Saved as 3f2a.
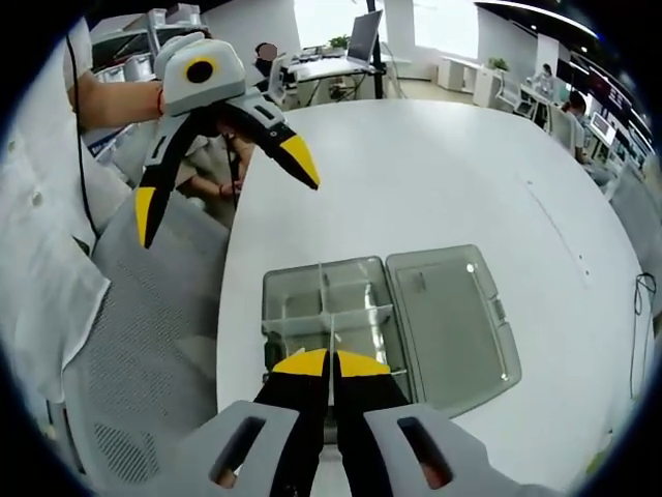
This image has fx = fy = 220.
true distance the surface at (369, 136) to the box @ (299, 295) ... 37.6 centimeters.
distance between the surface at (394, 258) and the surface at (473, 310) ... 9.7 centimeters.
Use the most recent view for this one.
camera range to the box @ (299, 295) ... 23.5 centimeters.
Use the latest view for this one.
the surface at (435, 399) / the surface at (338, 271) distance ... 14.9 centimeters.
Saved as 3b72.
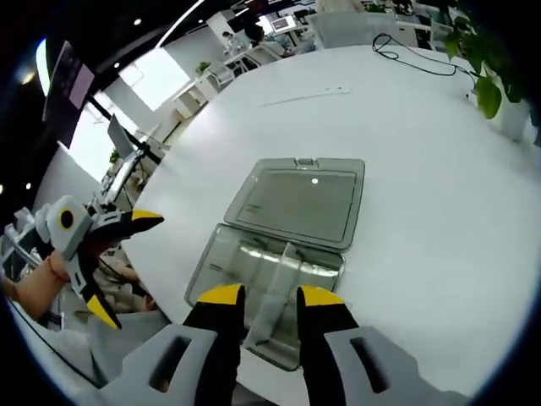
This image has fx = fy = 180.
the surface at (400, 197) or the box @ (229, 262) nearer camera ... The surface at (400, 197).
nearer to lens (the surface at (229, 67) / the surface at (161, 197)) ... The surface at (161, 197).
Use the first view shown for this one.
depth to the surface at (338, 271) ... 20.9 centimeters.
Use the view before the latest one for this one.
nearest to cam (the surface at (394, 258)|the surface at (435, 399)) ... The surface at (435, 399).
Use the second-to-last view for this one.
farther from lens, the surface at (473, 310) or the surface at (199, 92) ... The surface at (473, 310).
